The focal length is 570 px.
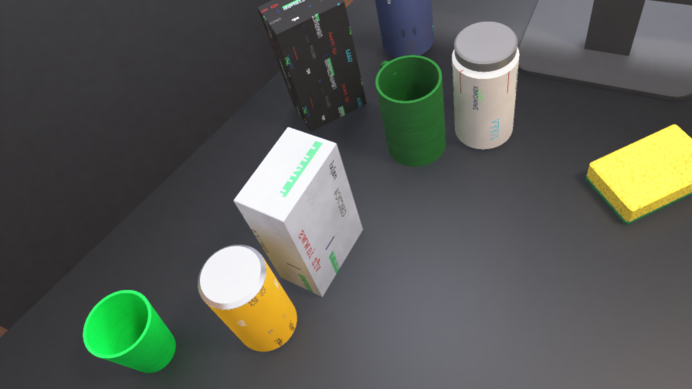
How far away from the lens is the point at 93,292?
689 mm

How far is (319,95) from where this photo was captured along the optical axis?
72.9 cm

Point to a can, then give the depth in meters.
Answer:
(247, 297), 0.511 meters

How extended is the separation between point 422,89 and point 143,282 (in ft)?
1.335

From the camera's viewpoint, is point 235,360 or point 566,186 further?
point 566,186

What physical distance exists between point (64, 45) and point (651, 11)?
0.879 metres

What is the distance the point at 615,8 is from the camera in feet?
2.251

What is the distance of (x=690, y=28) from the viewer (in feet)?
2.427

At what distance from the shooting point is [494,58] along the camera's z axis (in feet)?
1.924

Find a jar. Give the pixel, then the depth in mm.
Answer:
(485, 83), 606 mm

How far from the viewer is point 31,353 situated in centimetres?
65.8

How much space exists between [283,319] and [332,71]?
31.2 cm

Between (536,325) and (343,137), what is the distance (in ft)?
1.104

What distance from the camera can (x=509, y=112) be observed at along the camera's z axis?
0.657m

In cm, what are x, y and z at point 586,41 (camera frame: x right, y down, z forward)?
(31.1, -19.8, 74.1)

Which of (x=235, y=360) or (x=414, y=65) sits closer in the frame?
(x=235, y=360)

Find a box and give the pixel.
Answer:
(315, 57)

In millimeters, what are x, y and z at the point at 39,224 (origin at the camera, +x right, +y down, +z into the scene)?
(-555, 54, 1040)

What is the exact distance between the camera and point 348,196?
1.980 feet

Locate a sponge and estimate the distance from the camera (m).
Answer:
(645, 174), 0.609 m

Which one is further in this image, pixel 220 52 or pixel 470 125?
pixel 220 52
